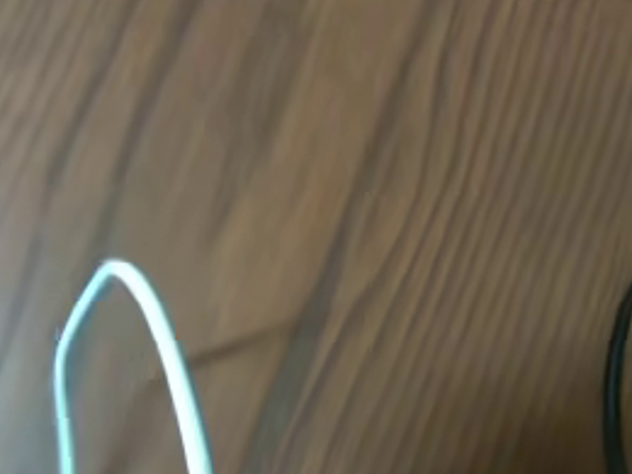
- So how far away from us is the spot at pixel (618, 365) in this picture?
- approx. 25.2cm
- What's the spatial distance between the spot at pixel (322, 20) and the spot at pixel (582, 438)?
- approx. 15.1cm
- Is the spot at pixel (322, 20) at less than 56cm from the camera?
- yes
